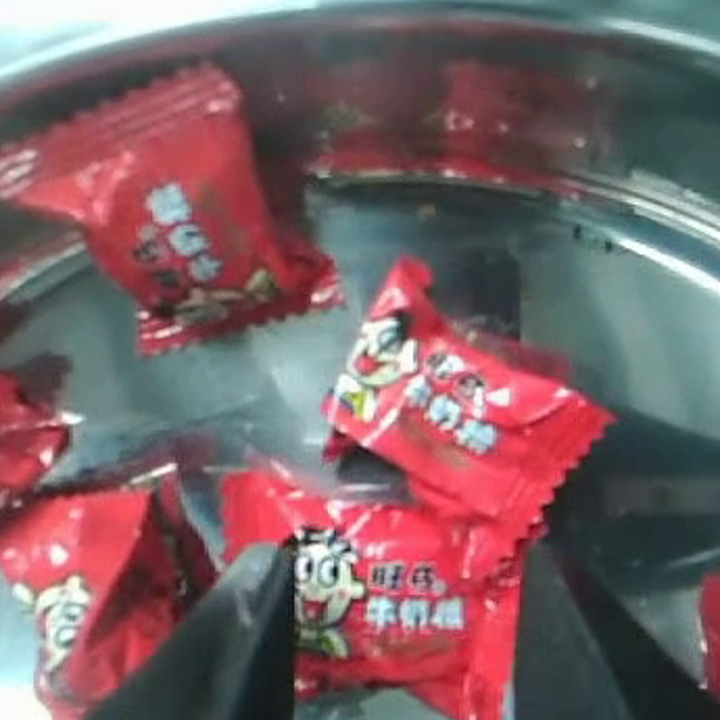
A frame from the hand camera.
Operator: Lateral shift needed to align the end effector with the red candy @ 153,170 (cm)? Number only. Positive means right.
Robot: -2.8
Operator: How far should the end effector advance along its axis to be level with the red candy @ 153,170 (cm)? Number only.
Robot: 1.0
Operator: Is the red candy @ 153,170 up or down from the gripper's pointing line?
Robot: up
